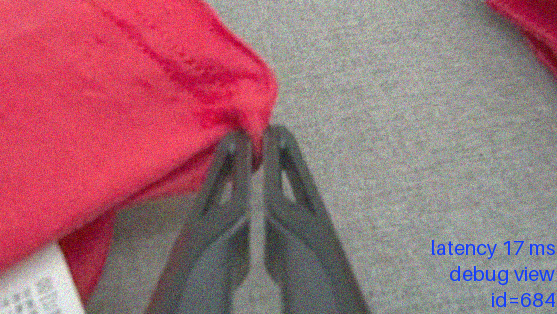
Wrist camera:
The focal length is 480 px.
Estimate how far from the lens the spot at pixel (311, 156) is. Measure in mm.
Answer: 142 millimetres
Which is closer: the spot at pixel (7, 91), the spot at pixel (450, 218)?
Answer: the spot at pixel (7, 91)
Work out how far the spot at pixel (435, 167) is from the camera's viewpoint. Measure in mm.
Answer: 142 millimetres
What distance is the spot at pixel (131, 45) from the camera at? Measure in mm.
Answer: 107 millimetres
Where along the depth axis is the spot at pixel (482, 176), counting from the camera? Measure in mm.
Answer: 141 millimetres
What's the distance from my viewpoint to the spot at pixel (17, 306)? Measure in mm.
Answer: 94 millimetres
